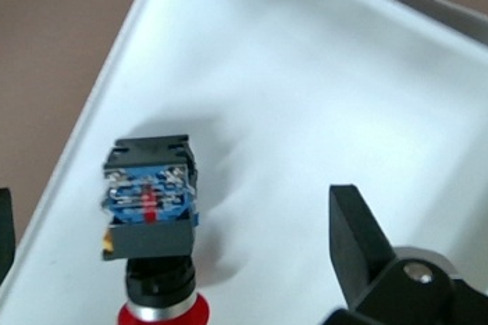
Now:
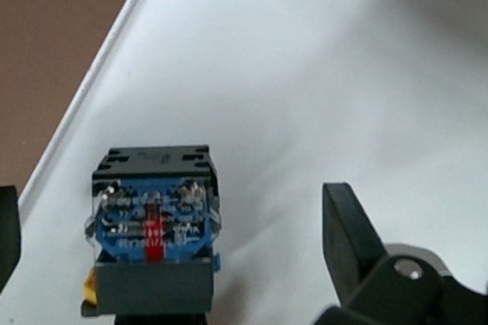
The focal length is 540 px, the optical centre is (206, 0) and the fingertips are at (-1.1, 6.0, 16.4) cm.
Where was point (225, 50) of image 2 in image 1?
[197, 61]
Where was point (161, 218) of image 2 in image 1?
[153, 193]
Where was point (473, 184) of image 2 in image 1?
[393, 151]
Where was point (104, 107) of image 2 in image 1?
[110, 110]
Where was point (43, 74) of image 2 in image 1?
[56, 61]
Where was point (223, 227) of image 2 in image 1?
[200, 194]
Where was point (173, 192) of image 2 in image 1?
[160, 175]
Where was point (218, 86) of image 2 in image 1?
[194, 88]
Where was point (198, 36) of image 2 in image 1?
[175, 52]
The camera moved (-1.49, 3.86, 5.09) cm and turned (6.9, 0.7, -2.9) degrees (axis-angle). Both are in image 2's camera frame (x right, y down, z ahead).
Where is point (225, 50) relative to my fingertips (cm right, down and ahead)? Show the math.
Match in image 1: (197, 61)
Lens distortion: small
Without the rotation = (197, 61) rotated by (-6.9, -0.7, 2.9) degrees = (185, 127)
Disparity in y = 127 - 50 = 77 px
Pixels from centre = 127 - 0 = 127 px
Depth = (focal length * move down - pixels from centre * move ahead) / disparity = (540 * 3.86 - 127 * 5.09) / 77 = (2084.4 - 646.43) / 77 = 1437.97 / 77 = 18.7 cm
Right of the camera = (x - centre x) * depth / focal length = (225 - 206) * 18.7 / 540 = 0.7 cm
Down from the camera = (y - centre y) * depth / focal length = (50 - 0) * 18.7 / 540 = 1.7 cm
Offset = (right, down, depth) - fingertips = (0.7, 1.7, 18.7) - (-1.1, 6.0, 16.4) = (1.8, -4.3, 2.3) cm
Is that point where the fingertips would close? no
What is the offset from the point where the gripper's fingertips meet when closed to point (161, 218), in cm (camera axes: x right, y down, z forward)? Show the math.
Match in image 1: (153, 193)
Lens distortion: small
Without the rotation = (153, 193) rotated by (-6.9, -0.7, 2.9) degrees = (131, 267)
Disparity in y = 267 - 218 = 49 px
Pixels from centre = 267 - 0 = 267 px
Depth = (focal length * move down - pixels from centre * move ahead) / disparity = (540 * 3.86 - 267 * 5.09) / 49 = (2084.4 - 1359.03) / 49 = 725.37 / 49 = 14.8 cm
Right of the camera = (x - centre x) * depth / focal length = (161 - 206) * 14.8 / 540 = -1.2 cm
Down from the camera = (y - centre y) * depth / focal length = (218 - 0) * 14.8 / 540 = 6.0 cm
Offset = (right, down, depth) - fingertips = (-1.2, 6.0, 14.8) - (-1.1, 6.0, 16.4) = (-0.1, 0.0, -1.6) cm
Is that point where the fingertips would close? yes
